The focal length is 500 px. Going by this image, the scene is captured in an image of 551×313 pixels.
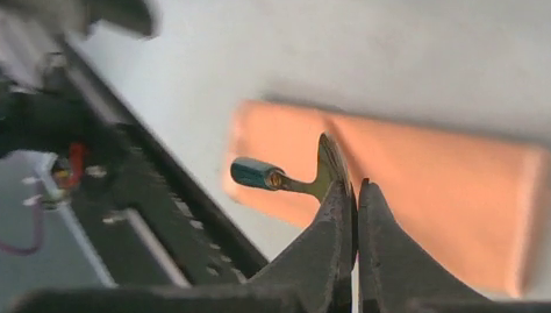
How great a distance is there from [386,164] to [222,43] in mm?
219

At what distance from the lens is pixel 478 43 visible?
0.314m

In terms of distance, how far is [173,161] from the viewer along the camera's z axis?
20.24 inches

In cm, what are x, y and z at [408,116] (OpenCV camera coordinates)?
(9.4, -2.8, 34.3)

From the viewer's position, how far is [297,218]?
1.245 ft

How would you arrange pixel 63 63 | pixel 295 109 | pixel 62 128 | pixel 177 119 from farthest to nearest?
pixel 63 63, pixel 62 128, pixel 177 119, pixel 295 109

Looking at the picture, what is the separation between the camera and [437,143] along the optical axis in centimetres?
31.4

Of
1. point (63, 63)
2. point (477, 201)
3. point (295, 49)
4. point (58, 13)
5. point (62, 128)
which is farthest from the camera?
point (63, 63)

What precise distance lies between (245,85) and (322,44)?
0.087 m

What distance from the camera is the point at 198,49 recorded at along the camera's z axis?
19.78 inches

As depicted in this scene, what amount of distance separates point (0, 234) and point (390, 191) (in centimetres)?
57.3

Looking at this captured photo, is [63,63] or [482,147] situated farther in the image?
[63,63]

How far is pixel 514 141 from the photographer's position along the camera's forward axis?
292mm

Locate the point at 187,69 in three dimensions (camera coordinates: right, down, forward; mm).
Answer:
(-83, -86, 508)

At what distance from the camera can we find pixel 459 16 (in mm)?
324

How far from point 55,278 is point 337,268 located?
0.597 metres

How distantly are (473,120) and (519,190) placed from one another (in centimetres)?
6.1

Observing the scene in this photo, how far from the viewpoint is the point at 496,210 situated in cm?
28.0

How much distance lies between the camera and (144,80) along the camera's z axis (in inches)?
21.79

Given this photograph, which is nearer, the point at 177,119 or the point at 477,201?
the point at 477,201

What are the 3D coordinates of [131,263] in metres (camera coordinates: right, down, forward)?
(-0.137, 0.104, 0.525)

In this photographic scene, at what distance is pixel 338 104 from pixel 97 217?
0.320 metres

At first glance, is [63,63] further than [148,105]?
Yes
